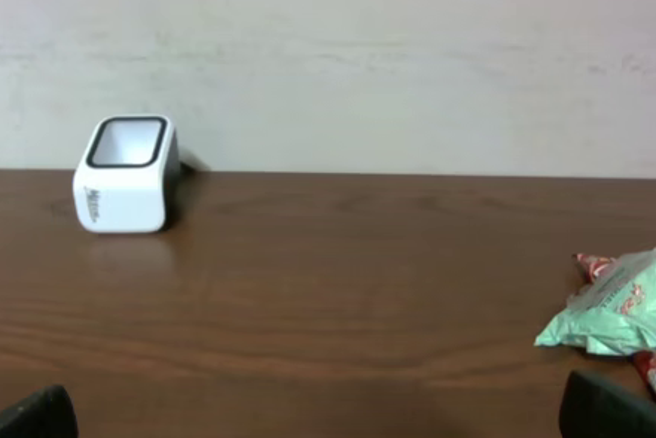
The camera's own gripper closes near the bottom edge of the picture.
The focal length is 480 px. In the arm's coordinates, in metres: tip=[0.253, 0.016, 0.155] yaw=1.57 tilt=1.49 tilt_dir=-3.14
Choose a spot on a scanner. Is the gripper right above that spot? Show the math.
Scanner: pixel (127, 172)
Where the gripper would land: below the image
Gap right in the image: about -0.177 m
Gap up in the image: about 0.367 m
Image right, in the arm's axes = (cos(yaw), sin(yaw)) = (cos(1.57), sin(1.57)) = (0.001, 1.000)
Image up, in the arm's axes = (-sin(yaw), cos(yaw)) = (-1.000, 0.001)
Move = gap right * image right + gap up * image up = -0.177 * (0.001, 1.000) + 0.367 * (-1.000, 0.001) = (-0.367, -0.177) m
Goal = tip + move = (0.253, 0.016) + (-0.367, -0.177) = (-0.114, -0.161) m
Length of the move = sqrt((-0.367)^2 + (-0.177)^2) = 0.407 m
Lined up (within 0.02 m)? 0.407 >= 0.02, so no
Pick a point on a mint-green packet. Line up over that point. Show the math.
Mint-green packet: pixel (632, 300)
Where the gripper would land: below the image
Gap right in the image: about 0.213 m
Gap up in the image: about 0.199 m
Image right, in the arm's axes = (cos(yaw), sin(yaw)) = (cos(1.57), sin(1.57)) = (0.001, 1.000)
Image up, in the arm's axes = (-sin(yaw), cos(yaw)) = (-1.000, 0.001)
Move = gap right * image right + gap up * image up = 0.213 * (0.001, 1.000) + 0.199 * (-1.000, 0.001) = (-0.199, 0.213) m
Goal = tip + move = (0.253, 0.016) + (-0.199, 0.213) = (0.054, 0.229) m
Length of the move = sqrt((-0.199)^2 + 0.213^2) = 0.291 m
Lined up already (within 0.02 m)? 0.291 >= 0.02, so no
